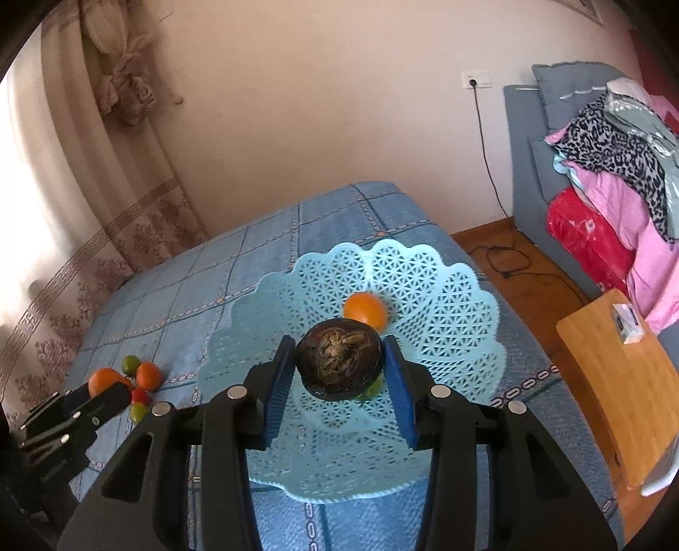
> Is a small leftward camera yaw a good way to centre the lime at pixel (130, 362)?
Yes.
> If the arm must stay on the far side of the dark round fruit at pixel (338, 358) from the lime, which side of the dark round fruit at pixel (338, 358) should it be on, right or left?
Right.
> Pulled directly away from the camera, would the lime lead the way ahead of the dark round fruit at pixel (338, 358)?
Yes.
